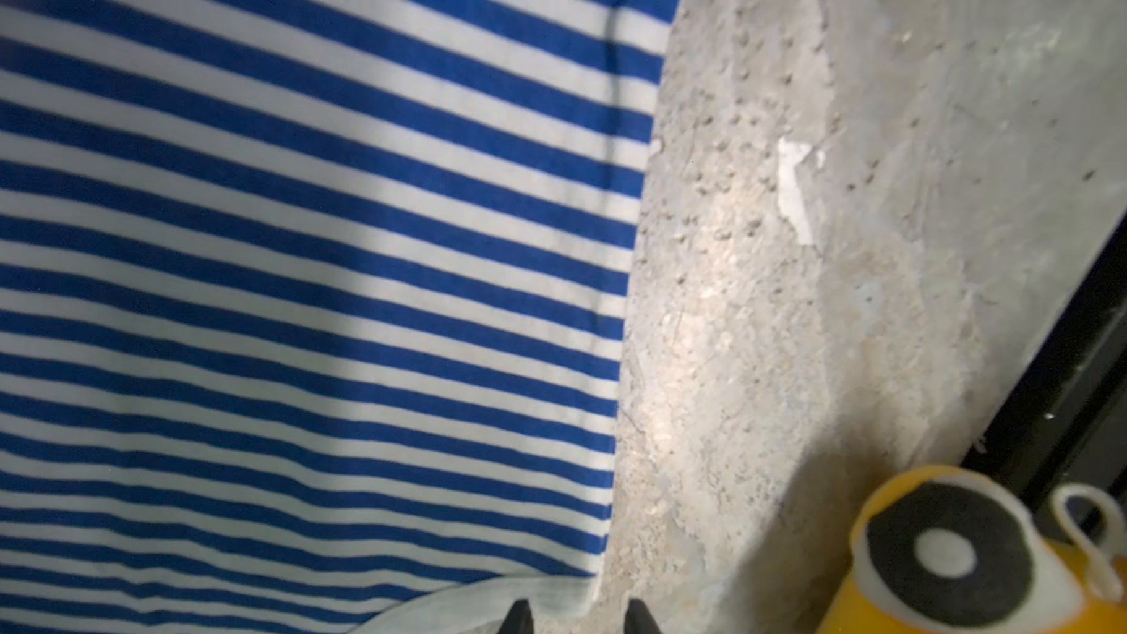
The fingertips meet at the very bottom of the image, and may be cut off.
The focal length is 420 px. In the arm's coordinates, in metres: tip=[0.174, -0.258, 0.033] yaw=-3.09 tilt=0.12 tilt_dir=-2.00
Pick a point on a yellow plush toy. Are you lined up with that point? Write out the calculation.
Yellow plush toy: at (956, 611)
Where the gripper would land: (570, 525)
Offset right in the image ~ 0.086 m
Offset up in the image ~ 0.002 m
Image right, in the arm's axes = (cos(yaw), sin(yaw)) = (cos(-3.09), sin(-3.09)) = (-0.999, -0.052)
Image up, in the arm's axes = (-sin(yaw), cos(yaw)) = (0.052, -0.999)
Move = offset right * image right + offset up * image up = 0.086 * (-0.999, -0.052) + 0.002 * (0.052, -0.999) = (-0.086, -0.006) m
New position = tip + move = (0.174, -0.258) + (-0.086, -0.006) = (0.088, -0.264) m
Length of the move = sqrt((-0.086)**2 + (-0.006)**2) = 0.086 m
Lined up (within 0.02 m)? 0.086 >= 0.02, so no
